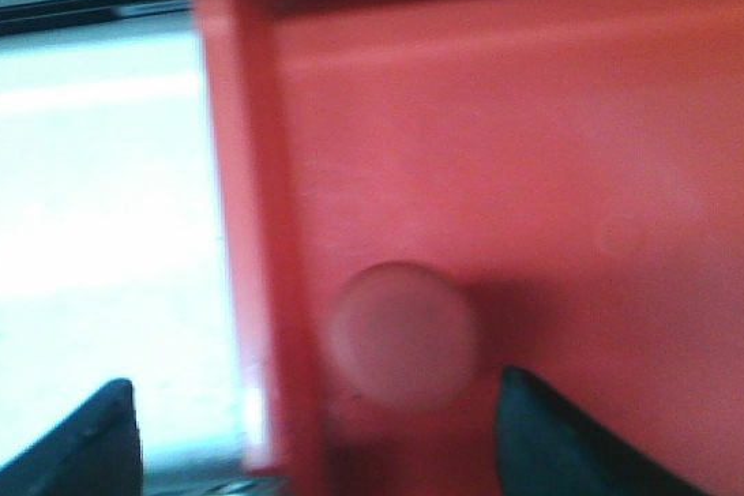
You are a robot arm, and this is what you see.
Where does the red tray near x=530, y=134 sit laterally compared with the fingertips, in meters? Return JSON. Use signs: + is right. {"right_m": 0.076}
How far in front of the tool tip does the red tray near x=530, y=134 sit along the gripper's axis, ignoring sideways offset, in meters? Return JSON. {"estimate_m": 0.149}
